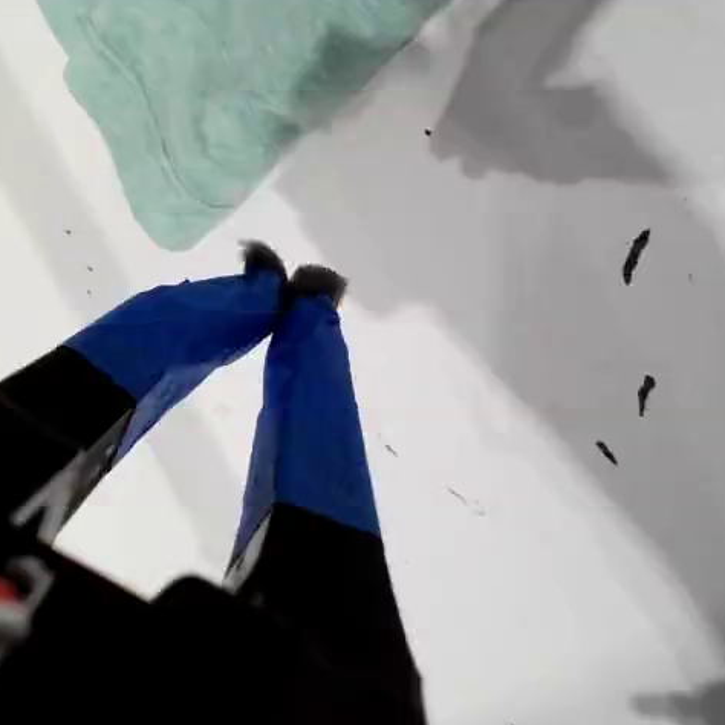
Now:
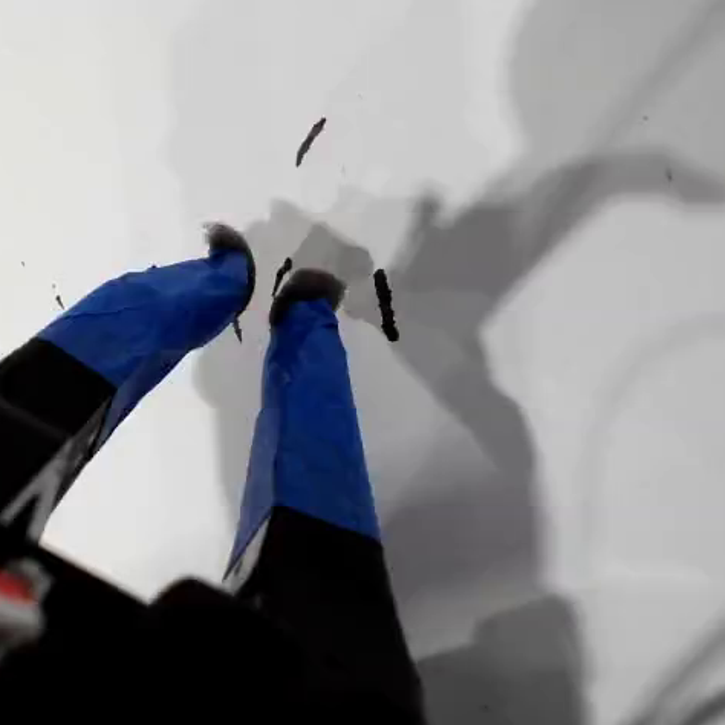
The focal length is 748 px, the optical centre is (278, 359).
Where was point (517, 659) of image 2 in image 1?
out of view
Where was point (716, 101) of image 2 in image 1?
out of view
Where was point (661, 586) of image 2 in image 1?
out of view
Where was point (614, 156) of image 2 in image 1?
out of view
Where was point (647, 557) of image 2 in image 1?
out of view
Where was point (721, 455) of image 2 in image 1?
out of view
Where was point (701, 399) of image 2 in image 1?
out of view
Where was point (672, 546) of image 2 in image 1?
out of view
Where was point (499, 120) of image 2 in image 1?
out of view
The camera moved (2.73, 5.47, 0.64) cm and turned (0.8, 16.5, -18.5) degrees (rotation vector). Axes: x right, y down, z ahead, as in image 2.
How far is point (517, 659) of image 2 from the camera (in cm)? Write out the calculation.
In image 1: out of view, so can't triangulate
Depth ≈ 18.3 cm
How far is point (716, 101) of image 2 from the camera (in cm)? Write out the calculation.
In image 1: out of view, so can't triangulate
Depth ≈ 13.7 cm
